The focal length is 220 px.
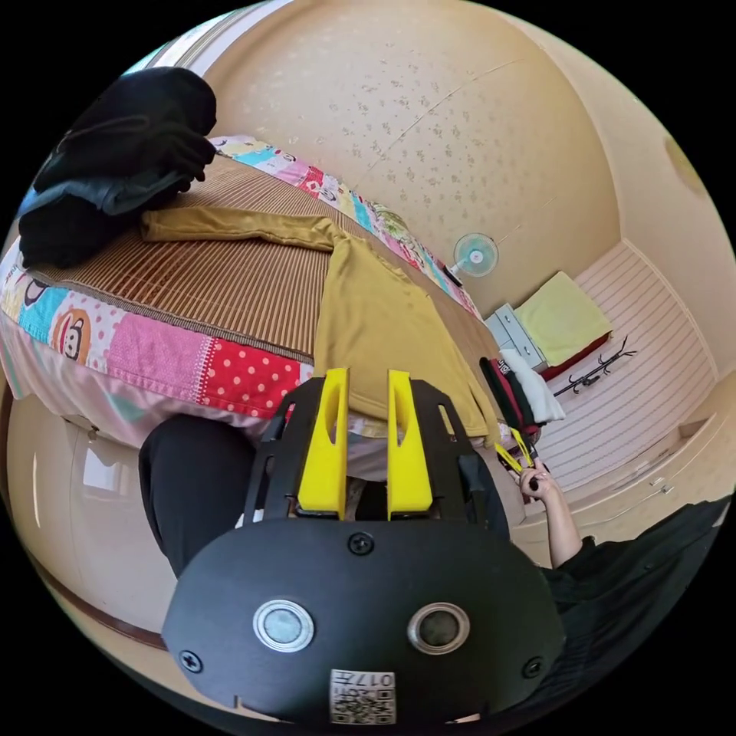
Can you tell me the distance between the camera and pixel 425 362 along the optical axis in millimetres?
654

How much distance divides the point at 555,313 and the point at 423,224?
224.9cm

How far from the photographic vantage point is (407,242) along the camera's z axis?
5.328 ft

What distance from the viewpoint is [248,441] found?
1.137 feet

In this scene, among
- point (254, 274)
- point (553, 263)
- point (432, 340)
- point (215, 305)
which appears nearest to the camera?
point (215, 305)

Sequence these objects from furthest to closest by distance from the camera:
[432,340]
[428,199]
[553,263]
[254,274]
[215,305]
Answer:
[553,263] > [428,199] > [432,340] > [254,274] > [215,305]

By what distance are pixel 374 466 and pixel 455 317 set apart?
111.7 centimetres

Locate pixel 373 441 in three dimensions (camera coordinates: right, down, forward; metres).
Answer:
(0.005, 0.150, 0.482)

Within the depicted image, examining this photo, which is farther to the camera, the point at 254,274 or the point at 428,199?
the point at 428,199

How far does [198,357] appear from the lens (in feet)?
0.831

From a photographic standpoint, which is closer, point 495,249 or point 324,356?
point 324,356

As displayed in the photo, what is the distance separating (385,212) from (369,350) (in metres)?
1.784

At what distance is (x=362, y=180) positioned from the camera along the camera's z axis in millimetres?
1518

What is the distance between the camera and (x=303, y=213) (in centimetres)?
72.5

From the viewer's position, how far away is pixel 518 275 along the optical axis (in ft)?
8.207

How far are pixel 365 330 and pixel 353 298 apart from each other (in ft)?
0.332

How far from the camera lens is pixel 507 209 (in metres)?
1.734

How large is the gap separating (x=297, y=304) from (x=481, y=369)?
110.1 centimetres

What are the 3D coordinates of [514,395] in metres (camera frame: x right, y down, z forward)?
(0.803, 0.117, 1.069)

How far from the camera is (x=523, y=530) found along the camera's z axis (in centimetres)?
160.9

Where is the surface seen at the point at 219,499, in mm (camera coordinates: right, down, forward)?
(-222, 181, 239)

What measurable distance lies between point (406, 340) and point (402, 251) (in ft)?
3.788

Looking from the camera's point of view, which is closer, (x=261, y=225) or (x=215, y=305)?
(x=215, y=305)
